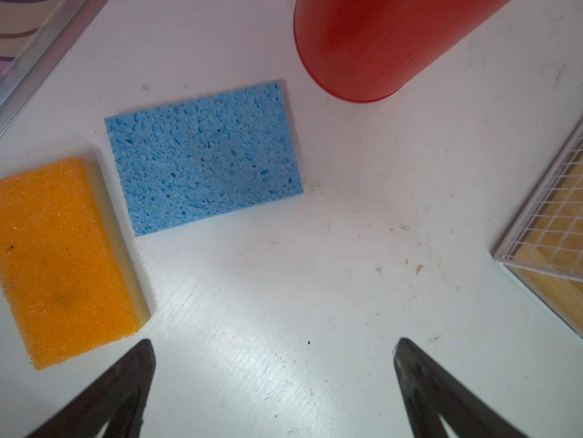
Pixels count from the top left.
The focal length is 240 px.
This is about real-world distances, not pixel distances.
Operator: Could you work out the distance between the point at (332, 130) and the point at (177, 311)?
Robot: 17.6cm.
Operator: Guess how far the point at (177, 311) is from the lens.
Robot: 17.9cm.
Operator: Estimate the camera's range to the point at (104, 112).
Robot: 16.3cm.
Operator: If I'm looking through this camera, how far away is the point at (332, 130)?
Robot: 19.4cm.
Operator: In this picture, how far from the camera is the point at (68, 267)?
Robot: 14.7cm.
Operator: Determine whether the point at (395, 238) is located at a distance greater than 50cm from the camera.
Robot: No.
